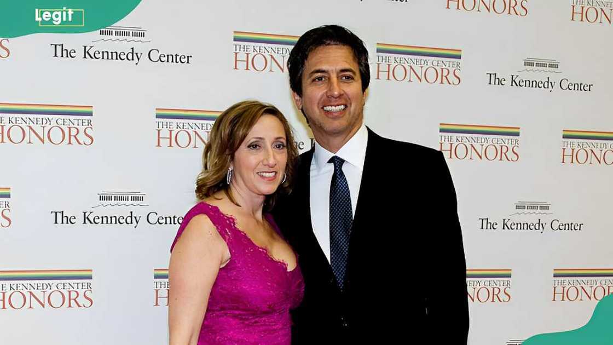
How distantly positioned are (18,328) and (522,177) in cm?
220

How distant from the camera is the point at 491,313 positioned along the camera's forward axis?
8.28 feet

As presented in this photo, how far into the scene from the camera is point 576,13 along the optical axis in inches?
101

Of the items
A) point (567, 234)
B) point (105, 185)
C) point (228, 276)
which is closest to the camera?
point (228, 276)

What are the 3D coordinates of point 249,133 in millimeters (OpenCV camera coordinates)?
(-171, -115, 1668)

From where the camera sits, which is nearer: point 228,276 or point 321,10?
point 228,276

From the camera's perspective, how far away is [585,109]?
2.59m

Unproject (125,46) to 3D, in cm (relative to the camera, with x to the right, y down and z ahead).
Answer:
(-71, -49, 218)

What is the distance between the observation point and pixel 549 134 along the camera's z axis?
2.55 m

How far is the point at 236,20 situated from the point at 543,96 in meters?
1.42

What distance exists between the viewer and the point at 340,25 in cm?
235

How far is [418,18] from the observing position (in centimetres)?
241

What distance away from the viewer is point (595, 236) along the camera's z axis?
262cm

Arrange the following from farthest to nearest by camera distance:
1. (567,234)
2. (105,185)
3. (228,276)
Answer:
1. (567,234)
2. (105,185)
3. (228,276)

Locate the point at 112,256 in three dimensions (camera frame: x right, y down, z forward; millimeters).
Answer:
(-764, 329, 2195)

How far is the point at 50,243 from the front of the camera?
84.5 inches

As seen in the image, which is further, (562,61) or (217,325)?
(562,61)

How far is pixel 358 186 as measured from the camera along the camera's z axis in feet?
5.72

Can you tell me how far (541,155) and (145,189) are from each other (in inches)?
68.6

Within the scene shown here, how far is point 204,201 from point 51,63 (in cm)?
96

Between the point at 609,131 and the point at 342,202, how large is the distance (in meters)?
1.61

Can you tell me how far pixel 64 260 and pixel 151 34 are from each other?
94 centimetres

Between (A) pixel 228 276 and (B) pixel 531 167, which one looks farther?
(B) pixel 531 167
